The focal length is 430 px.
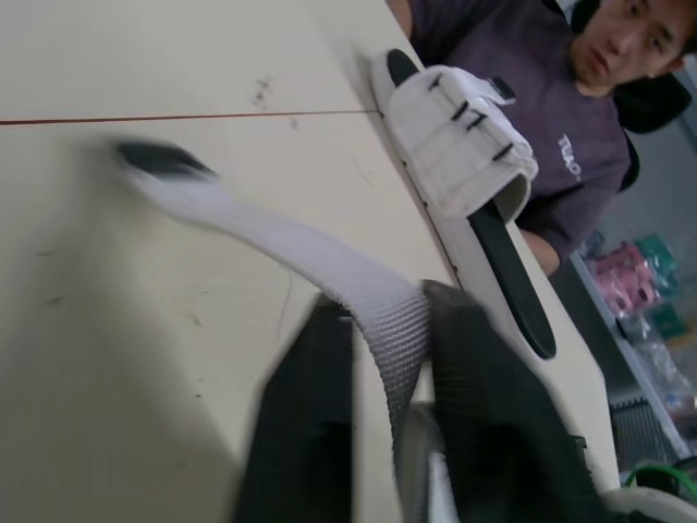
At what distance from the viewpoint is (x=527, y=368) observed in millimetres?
68

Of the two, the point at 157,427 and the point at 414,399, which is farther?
the point at 157,427

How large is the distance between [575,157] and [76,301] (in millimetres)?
939

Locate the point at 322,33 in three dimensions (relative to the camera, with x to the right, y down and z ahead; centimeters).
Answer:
(-1.9, -16.5, 30.6)

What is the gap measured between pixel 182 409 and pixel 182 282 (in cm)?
3.7

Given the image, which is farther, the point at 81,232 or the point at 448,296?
the point at 81,232

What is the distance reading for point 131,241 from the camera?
12.1cm

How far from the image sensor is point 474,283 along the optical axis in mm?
298

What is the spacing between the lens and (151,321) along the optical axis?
0.12m

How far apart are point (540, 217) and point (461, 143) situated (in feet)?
2.18

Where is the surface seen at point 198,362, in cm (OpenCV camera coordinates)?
(-4.3, 2.8, 12.2)

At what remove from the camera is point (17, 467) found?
0.265 feet

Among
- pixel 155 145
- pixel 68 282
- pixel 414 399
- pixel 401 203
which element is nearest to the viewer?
pixel 414 399

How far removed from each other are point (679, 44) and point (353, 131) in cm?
72.2

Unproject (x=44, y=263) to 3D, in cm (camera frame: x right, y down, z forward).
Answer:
(-7.3, 0.0, 10.1)

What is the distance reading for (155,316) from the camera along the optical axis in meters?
0.12

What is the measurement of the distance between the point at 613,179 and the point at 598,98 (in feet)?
0.55

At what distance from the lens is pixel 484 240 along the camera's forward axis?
0.30 metres

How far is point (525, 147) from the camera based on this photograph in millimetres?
311

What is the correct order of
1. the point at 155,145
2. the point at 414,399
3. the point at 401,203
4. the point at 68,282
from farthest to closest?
the point at 401,203
the point at 155,145
the point at 68,282
the point at 414,399

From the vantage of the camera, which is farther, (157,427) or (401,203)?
(401,203)

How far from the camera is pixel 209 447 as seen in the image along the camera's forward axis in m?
0.11

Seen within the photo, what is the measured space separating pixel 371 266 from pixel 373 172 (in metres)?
0.19
